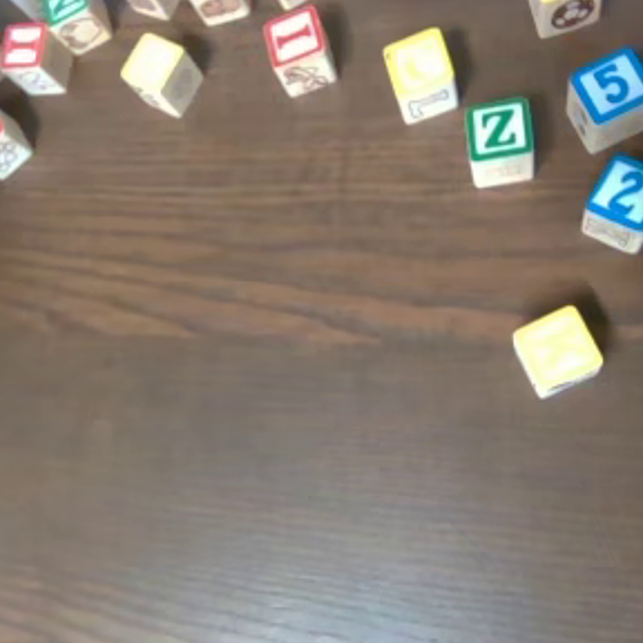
Does the plain yellow cube near (554, 342) come in wider than 0.07 m? Format: JSON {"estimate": false}
Give the horizontal direction the plain yellow cube near (554, 342) has to move in to be centred in the image. Format: JSON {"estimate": "left"}
